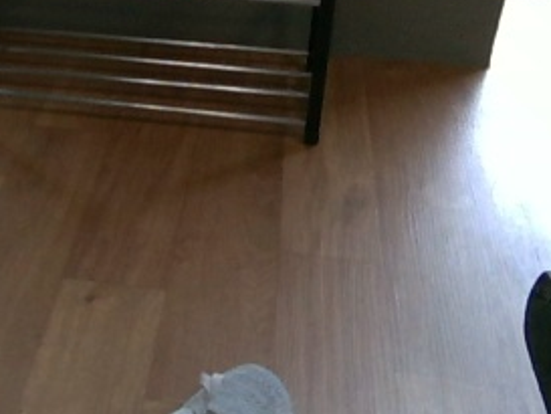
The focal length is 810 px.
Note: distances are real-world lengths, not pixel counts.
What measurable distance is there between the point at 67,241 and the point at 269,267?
0.708 feet

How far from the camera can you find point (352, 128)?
3.581 feet

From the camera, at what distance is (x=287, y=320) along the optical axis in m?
0.806

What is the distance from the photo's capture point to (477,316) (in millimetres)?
841

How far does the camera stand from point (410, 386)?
2.509 feet

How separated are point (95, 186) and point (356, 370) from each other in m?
0.364

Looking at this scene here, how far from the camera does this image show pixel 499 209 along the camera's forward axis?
982 millimetres

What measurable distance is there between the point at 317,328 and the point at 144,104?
0.421m

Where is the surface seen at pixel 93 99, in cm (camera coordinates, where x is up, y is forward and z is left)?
(14.3, 105.7, 24.3)

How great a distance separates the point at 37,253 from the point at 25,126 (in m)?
0.248

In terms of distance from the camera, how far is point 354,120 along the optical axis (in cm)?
110.6

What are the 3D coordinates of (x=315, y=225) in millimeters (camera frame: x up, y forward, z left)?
(-19, 920, -42)

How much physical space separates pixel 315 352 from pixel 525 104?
23.02 inches

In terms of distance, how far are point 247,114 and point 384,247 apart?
0.957ft

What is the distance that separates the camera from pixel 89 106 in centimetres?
106.4

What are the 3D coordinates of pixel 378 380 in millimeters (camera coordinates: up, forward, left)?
(-153, 765, -88)

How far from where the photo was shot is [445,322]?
0.828 metres

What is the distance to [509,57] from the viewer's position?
1300 millimetres
